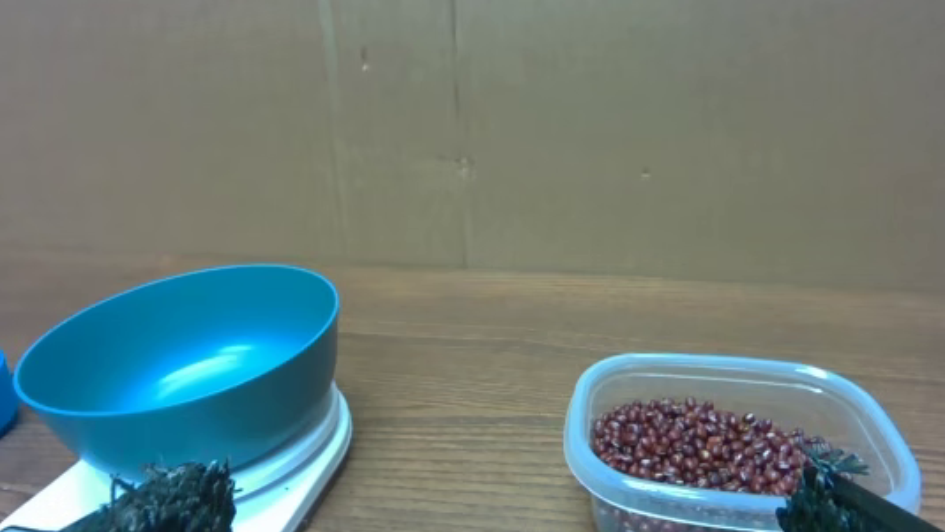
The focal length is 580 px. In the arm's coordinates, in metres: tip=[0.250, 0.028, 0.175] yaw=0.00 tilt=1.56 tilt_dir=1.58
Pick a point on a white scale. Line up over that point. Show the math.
White scale: at (281, 481)
Going straight down, the gripper lands: below the image
Error right in the image ≈ -0.136 m
Error up in the image ≈ 0.172 m
Image right, in the arm's axes = (cos(yaw), sin(yaw)) = (cos(0.00), sin(0.00)) = (1.000, 0.000)
Image up, in the arm's axes = (-sin(yaw), cos(yaw)) = (0.000, 1.000)
Move = error right × image right + error up × image up = -0.136 × (1.000, 0.000) + 0.172 × (0.000, 1.000) = (-0.136, 0.172) m
New position = tip + move = (0.250, 0.028) + (-0.136, 0.172) = (0.114, 0.200) m
Distance to move = √((-0.136)² + 0.172²) = 0.219 m
Already lined up (within 0.02 m)? 0.219 ≥ 0.02, so no
